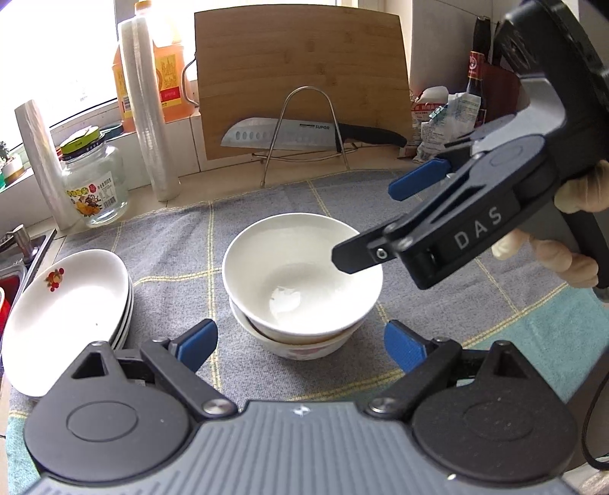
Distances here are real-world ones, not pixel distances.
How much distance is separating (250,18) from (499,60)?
21.63 inches

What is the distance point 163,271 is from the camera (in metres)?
0.298

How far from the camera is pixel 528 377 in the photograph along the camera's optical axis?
0.061 meters

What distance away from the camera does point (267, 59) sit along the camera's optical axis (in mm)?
356

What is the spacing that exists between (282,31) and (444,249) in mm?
439

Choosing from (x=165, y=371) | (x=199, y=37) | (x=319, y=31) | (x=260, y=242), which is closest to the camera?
(x=165, y=371)

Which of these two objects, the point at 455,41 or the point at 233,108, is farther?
the point at 455,41

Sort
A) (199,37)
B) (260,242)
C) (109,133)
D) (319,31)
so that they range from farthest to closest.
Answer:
(109,133), (319,31), (199,37), (260,242)

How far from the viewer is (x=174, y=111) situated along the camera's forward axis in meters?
0.416

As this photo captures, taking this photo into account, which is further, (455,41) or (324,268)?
(455,41)

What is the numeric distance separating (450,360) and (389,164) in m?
0.476

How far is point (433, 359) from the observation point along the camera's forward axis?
0.081 meters

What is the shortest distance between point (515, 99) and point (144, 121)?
2.365 ft

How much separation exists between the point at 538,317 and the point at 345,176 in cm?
35.6

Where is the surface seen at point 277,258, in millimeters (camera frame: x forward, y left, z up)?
(219, 19, -2)

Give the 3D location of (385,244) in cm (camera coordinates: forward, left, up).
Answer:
(11.5, -3.5, 0.5)

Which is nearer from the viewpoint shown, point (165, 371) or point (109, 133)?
point (165, 371)

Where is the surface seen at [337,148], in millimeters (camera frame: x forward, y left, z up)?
(431, -58, 173)

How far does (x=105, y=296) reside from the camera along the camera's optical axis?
0.252m

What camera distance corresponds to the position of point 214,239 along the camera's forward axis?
34.3 cm

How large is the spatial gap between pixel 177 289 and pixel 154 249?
0.079 meters

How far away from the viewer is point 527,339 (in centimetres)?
21.3

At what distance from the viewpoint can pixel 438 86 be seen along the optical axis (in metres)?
0.466
